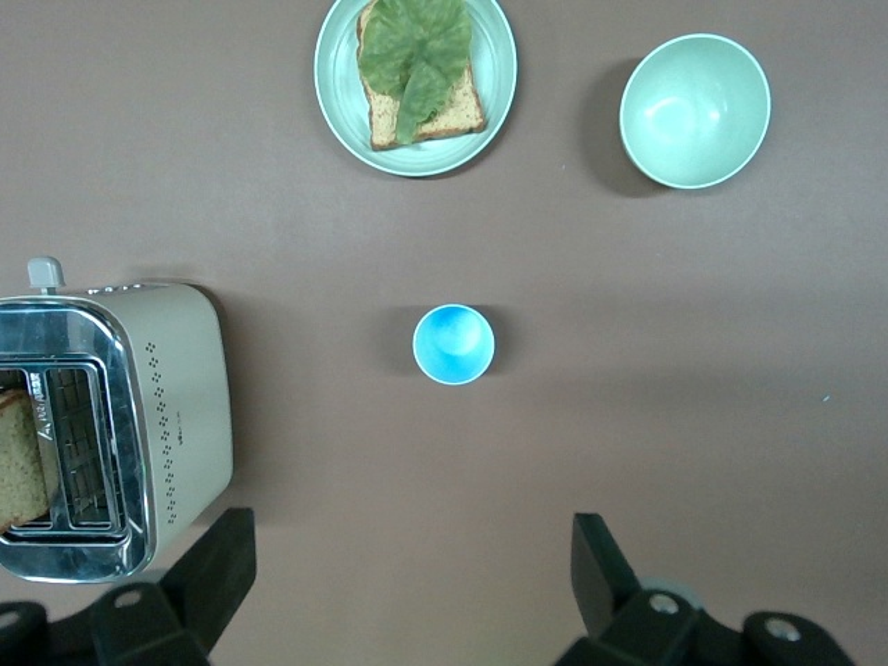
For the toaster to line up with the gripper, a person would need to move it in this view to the right.
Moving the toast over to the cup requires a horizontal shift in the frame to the right.
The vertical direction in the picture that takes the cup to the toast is down.
